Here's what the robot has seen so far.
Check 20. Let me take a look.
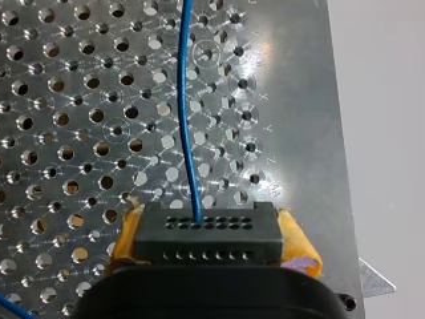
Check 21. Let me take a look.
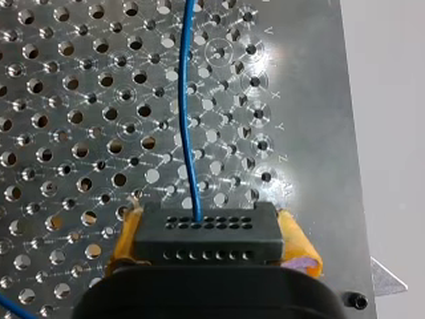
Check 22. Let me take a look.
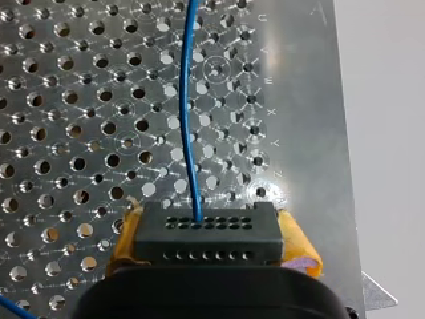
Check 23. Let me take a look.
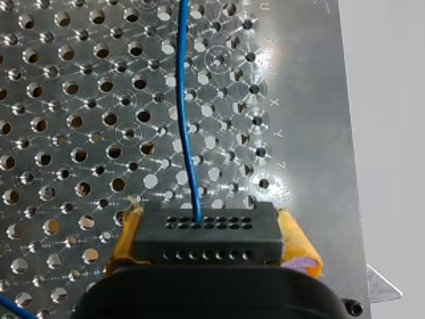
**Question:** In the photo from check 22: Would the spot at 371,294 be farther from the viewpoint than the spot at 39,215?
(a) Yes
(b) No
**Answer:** (a)

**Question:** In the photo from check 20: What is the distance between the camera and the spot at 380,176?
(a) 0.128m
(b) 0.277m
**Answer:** (b)

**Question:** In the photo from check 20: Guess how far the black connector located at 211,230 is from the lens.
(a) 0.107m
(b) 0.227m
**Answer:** (a)

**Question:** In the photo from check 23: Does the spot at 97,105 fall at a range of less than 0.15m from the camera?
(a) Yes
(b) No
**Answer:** (b)

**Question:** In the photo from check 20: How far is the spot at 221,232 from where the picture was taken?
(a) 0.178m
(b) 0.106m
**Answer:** (b)

